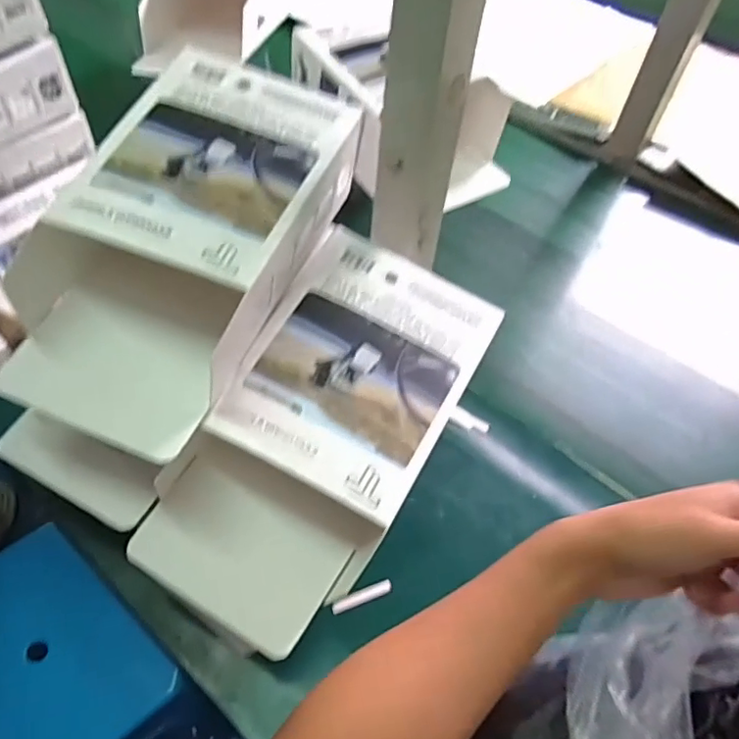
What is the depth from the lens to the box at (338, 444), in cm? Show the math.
Opposite edges: (426, 269), (196, 614)
Actual span across the line of sight: about 27.1 cm
Span in the image = sqrt((426 - 196)^2 + (614 - 269)^2) = 415 px
Focal length: about 580 px
Depth = focal length * actual span / span in the image = 580 * 27.1 / 415 = 37.9 cm
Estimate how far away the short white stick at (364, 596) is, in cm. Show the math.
Opposite edges: (330, 610), (391, 584)
Actual span across the line of sight: about 5.0 cm
Span in the image = sqrt((391 - 330)^2 + (610 - 584)^2) = 66 px
Depth = focal length * actual span / span in the image = 580 * 5.0 / 66 = 43.9 cm
